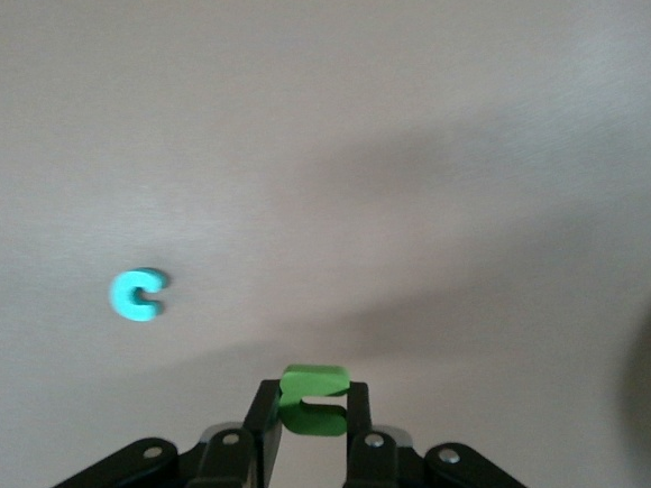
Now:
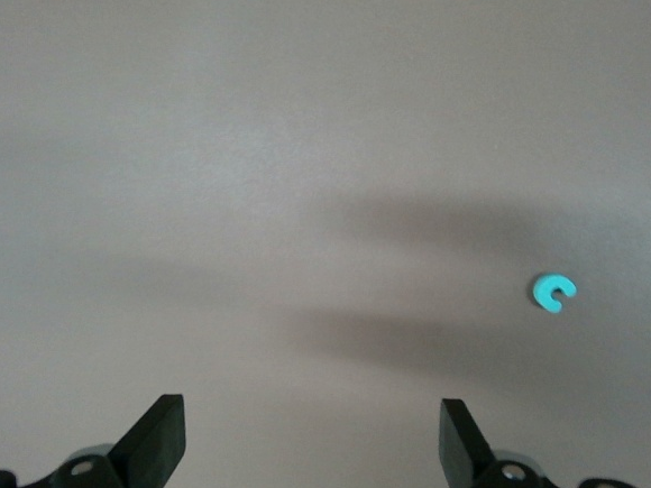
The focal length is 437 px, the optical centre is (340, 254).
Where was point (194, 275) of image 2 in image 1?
out of view
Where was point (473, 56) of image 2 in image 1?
out of view
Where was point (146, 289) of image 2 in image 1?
out of view
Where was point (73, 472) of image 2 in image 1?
on the gripper
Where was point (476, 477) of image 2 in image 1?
on the gripper
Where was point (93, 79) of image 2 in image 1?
out of view
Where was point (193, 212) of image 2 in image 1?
out of view
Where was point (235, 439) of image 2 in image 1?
out of view
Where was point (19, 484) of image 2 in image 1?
on the gripper
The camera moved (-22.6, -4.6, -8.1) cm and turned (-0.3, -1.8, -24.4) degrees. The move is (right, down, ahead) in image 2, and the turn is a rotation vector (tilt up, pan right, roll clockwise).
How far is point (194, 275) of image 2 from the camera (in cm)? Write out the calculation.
Match in image 1: out of view, so can't triangulate
Depth by eye ≈ 31.5 cm
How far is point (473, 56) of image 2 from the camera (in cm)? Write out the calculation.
Match in image 1: out of view, so can't triangulate
Depth by eye ≈ 28.3 cm
